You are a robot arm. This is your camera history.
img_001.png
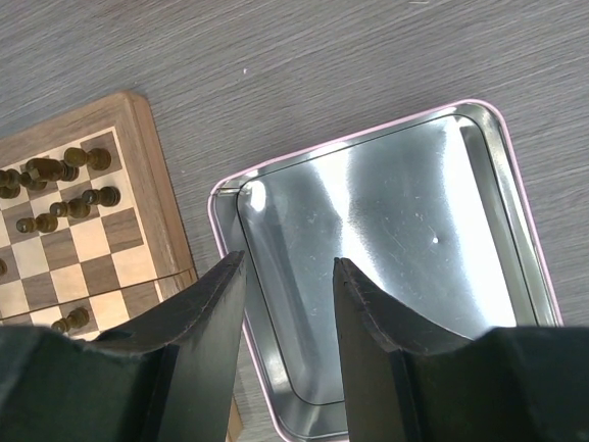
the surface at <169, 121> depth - 316 mm
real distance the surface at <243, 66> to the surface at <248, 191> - 94 mm
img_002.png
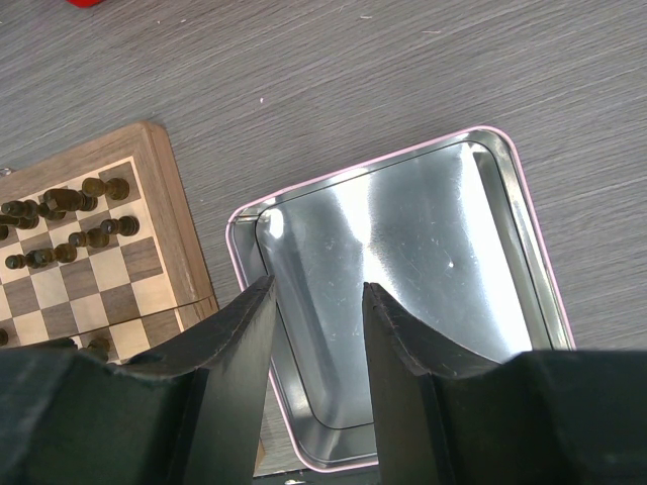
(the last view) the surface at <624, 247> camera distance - 258 mm
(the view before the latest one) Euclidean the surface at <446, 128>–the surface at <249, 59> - 151 mm
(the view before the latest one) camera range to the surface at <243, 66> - 299 mm
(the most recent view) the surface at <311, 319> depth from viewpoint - 304 mm
